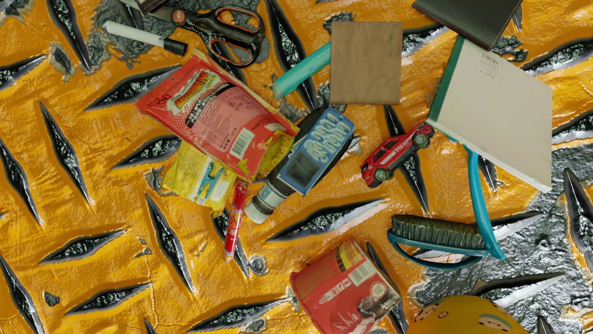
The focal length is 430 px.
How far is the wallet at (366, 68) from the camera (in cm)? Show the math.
Edge pixels: (366, 21), (366, 104)
Real span: about 11.6 cm
Span in the image = 104 - 21 = 83 px
Depth = focal length * real span / span in the image = 430 * 11.6 / 83 = 60.1 cm
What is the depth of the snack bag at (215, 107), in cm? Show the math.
Edge pixels: (166, 78), (276, 164)
Real span: about 19.3 cm
Span in the image = sqrt((276 - 166)^2 + (164 - 78)^2) = 140 px
Depth = focal length * real span / span in the image = 430 * 19.3 / 140 = 59.3 cm
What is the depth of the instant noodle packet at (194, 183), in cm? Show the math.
Edge pixels: (172, 163), (228, 196)
Real span: about 9.8 cm
Span in the image = sqrt((228 - 172)^2 + (196 - 163)^2) = 65 px
Depth = focal length * real span / span in the image = 430 * 9.8 / 65 = 64.8 cm
